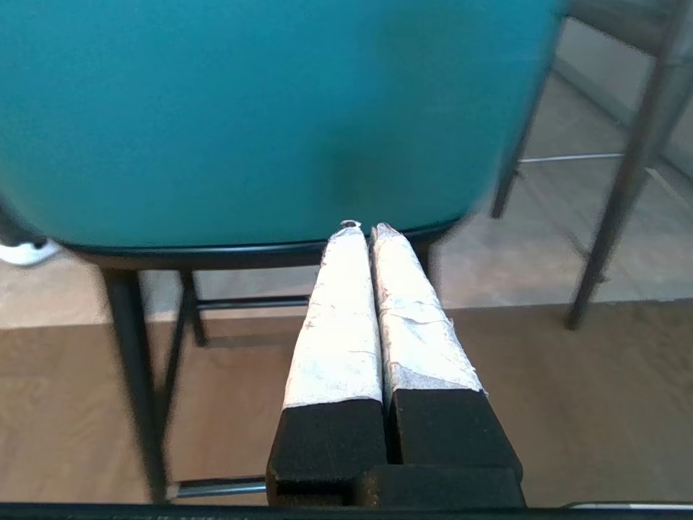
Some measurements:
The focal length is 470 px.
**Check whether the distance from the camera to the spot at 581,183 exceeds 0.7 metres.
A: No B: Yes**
B: Yes

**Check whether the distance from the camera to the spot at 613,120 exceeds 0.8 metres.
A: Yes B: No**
A: Yes

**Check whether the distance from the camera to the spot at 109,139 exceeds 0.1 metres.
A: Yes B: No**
A: Yes

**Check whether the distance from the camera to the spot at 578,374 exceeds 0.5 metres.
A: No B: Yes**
B: Yes

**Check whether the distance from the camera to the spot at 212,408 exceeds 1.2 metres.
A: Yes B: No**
B: No

